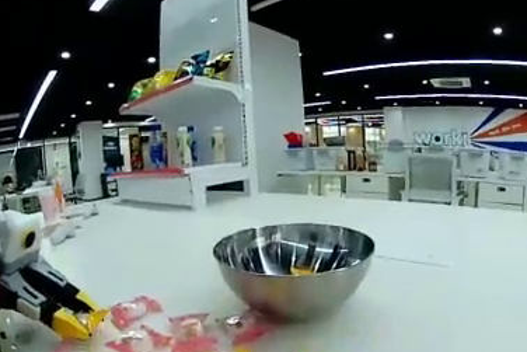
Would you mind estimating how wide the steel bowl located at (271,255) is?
About 15.6 centimeters, judging by the image.

